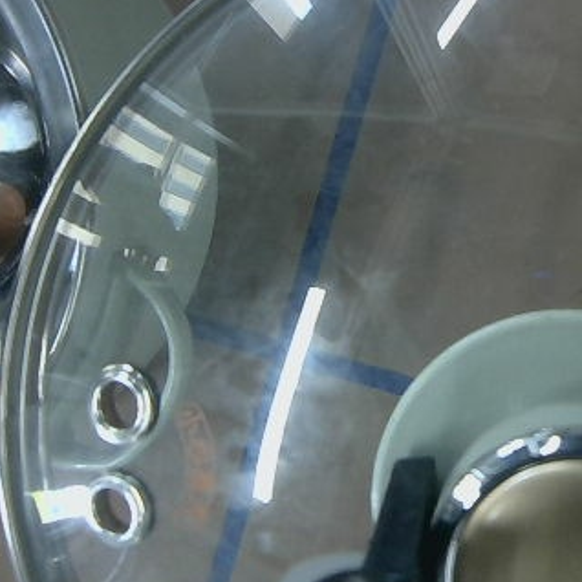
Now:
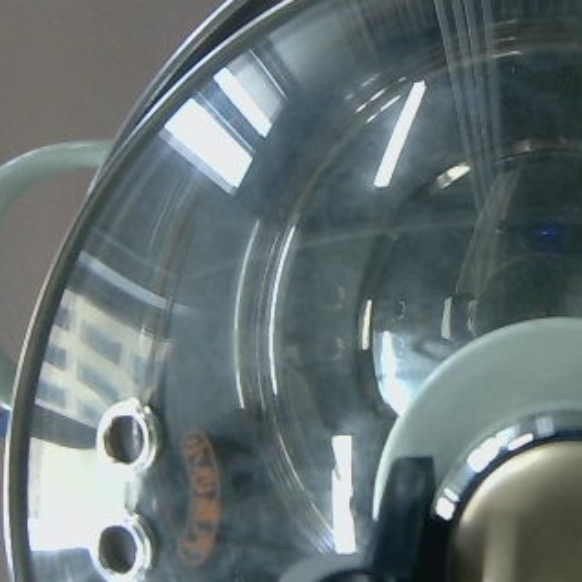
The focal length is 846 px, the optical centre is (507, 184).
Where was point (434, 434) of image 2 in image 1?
moved
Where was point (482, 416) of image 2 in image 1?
moved
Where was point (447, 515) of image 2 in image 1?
moved
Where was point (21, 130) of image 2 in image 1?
out of view
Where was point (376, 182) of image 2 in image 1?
out of view
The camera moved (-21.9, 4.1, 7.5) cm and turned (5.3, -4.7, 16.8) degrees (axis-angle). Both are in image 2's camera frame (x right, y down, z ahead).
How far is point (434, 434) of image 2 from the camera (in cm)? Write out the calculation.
Same point in image 1: it moved, so can't triangulate
Estimated depth ≈ 14.6 cm
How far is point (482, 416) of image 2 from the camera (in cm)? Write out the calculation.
Same point in image 1: it moved, so can't triangulate
Estimated depth ≈ 14.1 cm
